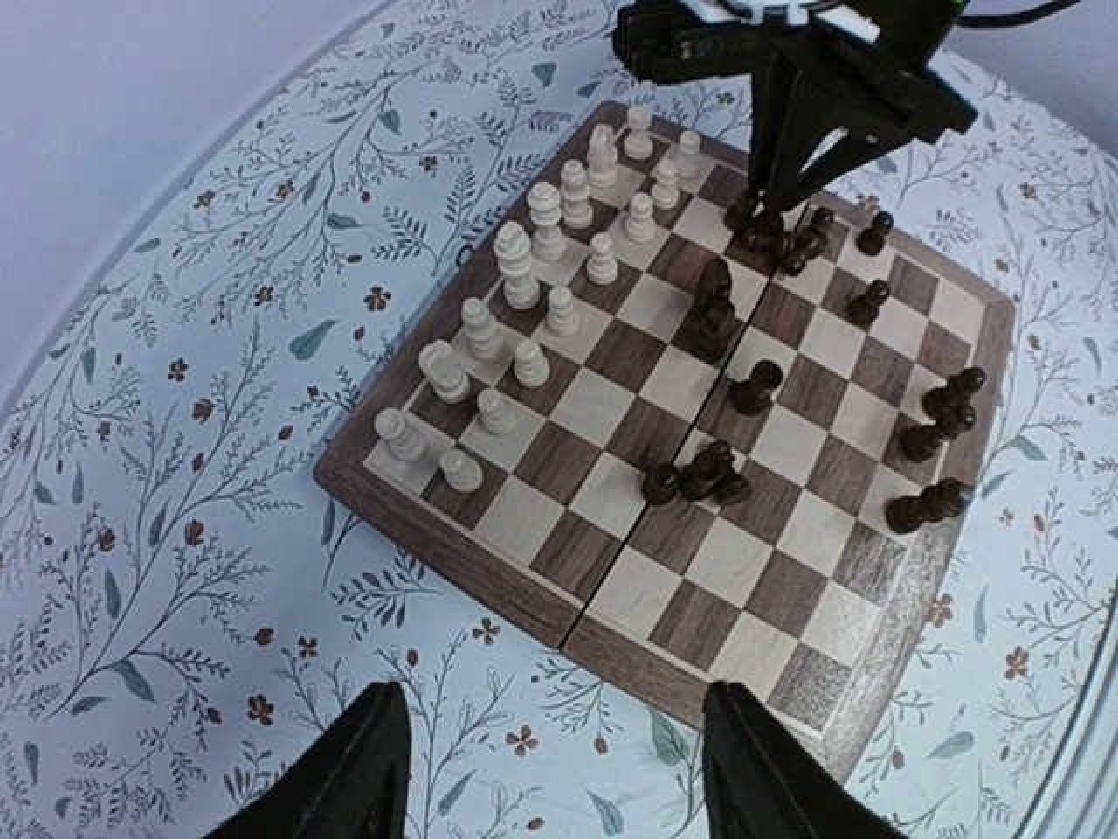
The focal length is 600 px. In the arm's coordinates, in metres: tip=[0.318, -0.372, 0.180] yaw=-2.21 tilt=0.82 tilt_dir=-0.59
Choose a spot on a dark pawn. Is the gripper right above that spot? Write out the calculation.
Dark pawn: at (863, 306)
Where the gripper would land: (576, 667)
Gap right in the picture ≈ 0.148 m
Gap up in the picture ≈ 0.160 m
Picture right, in the arm's axes = (cos(yaw), sin(yaw)) = (cos(-2.21), sin(-2.21)) = (-0.597, -0.803)
Picture up, in the arm's axes = (-sin(yaw), cos(yaw)) = (0.803, -0.597)
Move = gap right × picture right + gap up × picture up = 0.148 × (-0.597, -0.803) + 0.160 × (0.803, -0.597) = (0.040, -0.214) m
Goal = tip + move = (0.318, -0.372) + (0.040, -0.214) = (0.358, -0.586) m
Length of the move = √(0.040² + (-0.214)²) = 0.218 m
Lined up (within 0.02 m)? 0.218 ≥ 0.02, so no
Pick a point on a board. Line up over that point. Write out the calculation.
Board: at (790, 595)
Where the gripper would land: (576, 667)
Gap right in the picture ≈ 0.093 m
Gap up in the picture ≈ 0.026 m
Picture right, in the arm's axes = (cos(yaw), sin(yaw)) = (cos(-2.21), sin(-2.21)) = (-0.597, -0.803)
Picture up, in the arm's axes = (-sin(yaw), cos(yaw)) = (0.803, -0.597)
Move = gap right × picture right + gap up × picture up = 0.093 × (-0.597, -0.803) + 0.026 × (0.803, -0.597) = (-0.035, -0.090) m
Goal = tip + move = (0.318, -0.372) + (-0.035, -0.090) = (0.283, -0.462) m
Length of the move = √((-0.035)² + (-0.090)²) = 0.097 m
Lined up already (within 0.02 m)? 0.097 ≥ 0.02, so no
